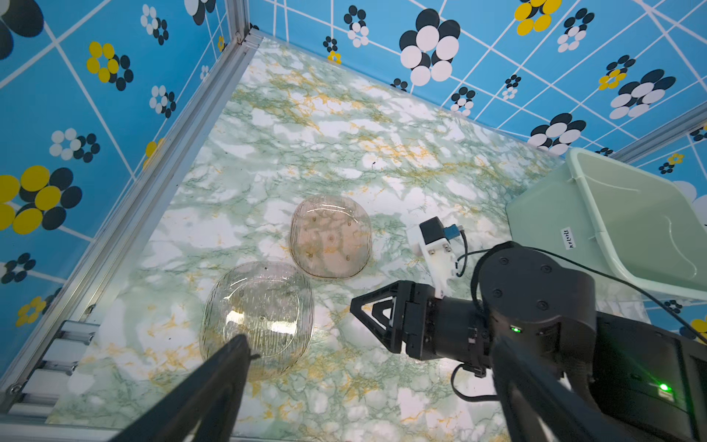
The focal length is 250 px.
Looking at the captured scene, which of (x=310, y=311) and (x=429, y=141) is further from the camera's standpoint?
(x=429, y=141)

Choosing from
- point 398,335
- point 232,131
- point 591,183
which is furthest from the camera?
point 591,183

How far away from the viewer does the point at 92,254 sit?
0.356 metres

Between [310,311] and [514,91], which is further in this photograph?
[514,91]

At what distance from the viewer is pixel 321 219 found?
45.9 cm

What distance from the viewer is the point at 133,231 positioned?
0.368 meters

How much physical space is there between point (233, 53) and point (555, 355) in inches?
30.28

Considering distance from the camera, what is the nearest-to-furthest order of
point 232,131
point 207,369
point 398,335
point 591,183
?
point 207,369
point 398,335
point 232,131
point 591,183

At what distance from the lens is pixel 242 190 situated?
0.433m

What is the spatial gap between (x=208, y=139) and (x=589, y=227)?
2.261 feet

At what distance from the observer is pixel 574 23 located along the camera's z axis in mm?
555

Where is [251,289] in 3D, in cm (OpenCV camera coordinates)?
(-17.8, 12.0, 37.4)

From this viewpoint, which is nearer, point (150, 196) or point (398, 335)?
point (398, 335)

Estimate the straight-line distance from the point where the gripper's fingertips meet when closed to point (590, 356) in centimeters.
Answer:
20.0

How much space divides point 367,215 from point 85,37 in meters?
0.437

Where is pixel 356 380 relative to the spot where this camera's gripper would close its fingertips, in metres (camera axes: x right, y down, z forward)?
(-0.018, 0.195, 0.276)

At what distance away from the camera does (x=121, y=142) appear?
377 millimetres

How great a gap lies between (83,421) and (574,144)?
1.205m

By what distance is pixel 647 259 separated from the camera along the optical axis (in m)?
0.592

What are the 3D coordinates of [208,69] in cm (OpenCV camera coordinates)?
(-36.5, -28.7, 55.9)

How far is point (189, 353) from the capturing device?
321mm

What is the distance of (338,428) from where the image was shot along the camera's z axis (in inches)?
13.35

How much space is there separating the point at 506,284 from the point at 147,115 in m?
0.565

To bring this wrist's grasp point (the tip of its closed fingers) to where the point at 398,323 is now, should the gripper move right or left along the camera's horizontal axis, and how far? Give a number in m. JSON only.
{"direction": "right", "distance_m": 0.031}

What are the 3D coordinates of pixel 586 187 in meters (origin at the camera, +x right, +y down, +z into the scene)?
(0.386, -0.028, 0.440)

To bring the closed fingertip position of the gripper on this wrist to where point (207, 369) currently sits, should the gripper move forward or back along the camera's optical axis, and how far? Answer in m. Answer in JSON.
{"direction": "back", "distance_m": 0.021}

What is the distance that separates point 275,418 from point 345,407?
0.094 m
